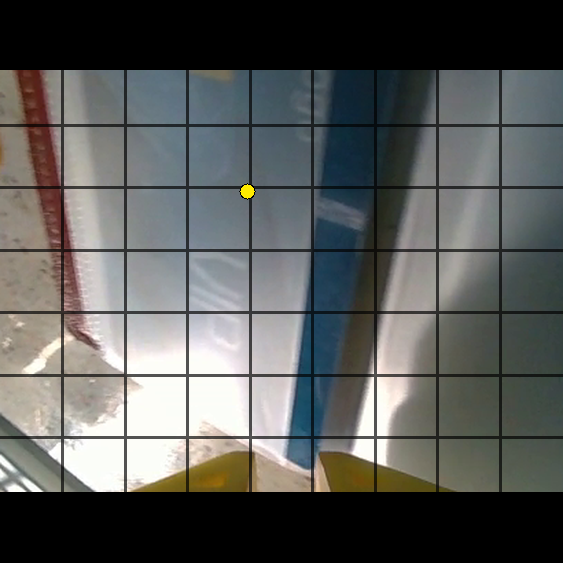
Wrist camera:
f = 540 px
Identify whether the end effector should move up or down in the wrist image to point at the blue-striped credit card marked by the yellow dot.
up
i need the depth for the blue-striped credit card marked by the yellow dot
0.081m
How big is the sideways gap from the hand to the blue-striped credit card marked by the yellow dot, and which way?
0.006m left
